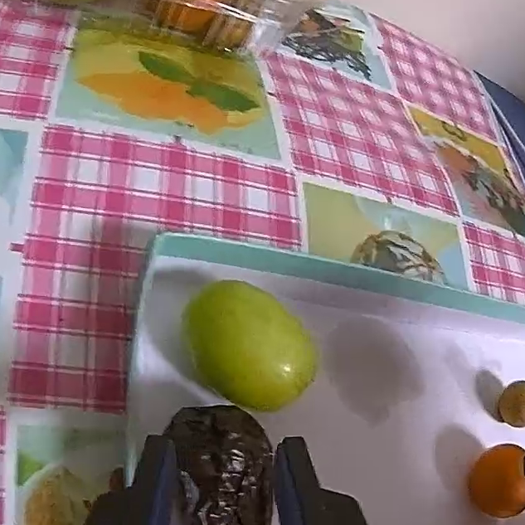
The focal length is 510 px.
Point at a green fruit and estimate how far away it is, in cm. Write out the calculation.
Pixel: (249, 344)
Endpoints: (190, 300), (302, 393)
Size in pixels = sqrt((302 - 190)**2 + (393 - 300)**2) = 146 px
True size ~ 5.0 cm
Distance = focal length * true size / size in pixels = 510 * 5.0 / 146 = 17.5 cm
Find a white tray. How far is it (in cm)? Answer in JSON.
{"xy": [410, 313], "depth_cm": 23.8}
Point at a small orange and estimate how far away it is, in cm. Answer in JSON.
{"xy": [499, 481], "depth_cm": 19.8}
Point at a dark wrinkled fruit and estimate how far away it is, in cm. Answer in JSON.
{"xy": [226, 488], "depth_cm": 14.8}
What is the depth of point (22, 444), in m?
0.157
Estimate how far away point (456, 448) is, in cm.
22.4
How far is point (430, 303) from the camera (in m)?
0.234
